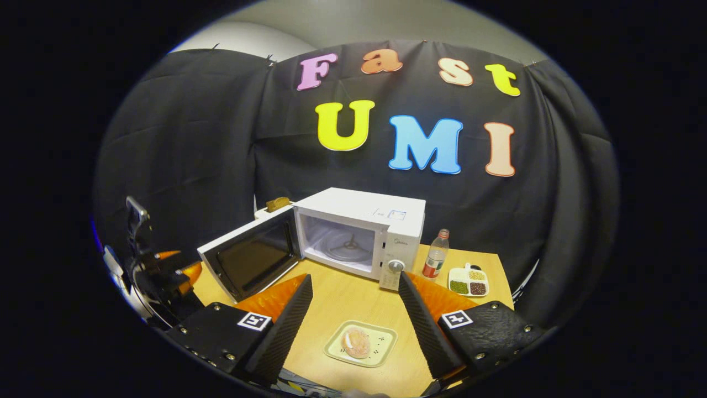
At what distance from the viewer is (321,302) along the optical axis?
0.427 m

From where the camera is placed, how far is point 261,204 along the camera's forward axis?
1.021 metres

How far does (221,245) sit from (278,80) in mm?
1184

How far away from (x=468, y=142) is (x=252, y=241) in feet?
3.119

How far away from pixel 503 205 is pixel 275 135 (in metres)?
1.324

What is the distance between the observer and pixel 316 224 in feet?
2.068

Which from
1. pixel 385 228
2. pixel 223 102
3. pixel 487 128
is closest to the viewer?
pixel 385 228

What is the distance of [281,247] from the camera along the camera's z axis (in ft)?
1.718

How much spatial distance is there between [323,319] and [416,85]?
1.127 metres

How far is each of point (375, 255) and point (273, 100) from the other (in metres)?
1.152

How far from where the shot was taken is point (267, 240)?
45.9 cm

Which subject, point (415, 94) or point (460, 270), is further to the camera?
point (415, 94)

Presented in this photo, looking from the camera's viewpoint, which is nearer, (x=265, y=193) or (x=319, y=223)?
(x=319, y=223)

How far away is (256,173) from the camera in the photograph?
100.5 cm

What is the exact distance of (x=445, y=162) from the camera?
73.6 cm

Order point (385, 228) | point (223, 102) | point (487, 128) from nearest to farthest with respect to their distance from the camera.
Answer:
point (385, 228) < point (487, 128) < point (223, 102)

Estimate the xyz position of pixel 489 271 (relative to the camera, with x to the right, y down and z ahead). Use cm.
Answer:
(53.3, 30.9, 50.2)

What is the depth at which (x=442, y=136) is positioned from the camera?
708 millimetres

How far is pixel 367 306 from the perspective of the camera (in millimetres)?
421

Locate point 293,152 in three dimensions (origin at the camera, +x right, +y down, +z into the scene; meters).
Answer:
(-0.360, -0.332, 0.959)

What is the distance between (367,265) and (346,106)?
86.3 centimetres

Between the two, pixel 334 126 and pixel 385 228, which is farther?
pixel 334 126

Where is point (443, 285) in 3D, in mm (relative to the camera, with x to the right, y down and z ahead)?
(300, 317, 487)
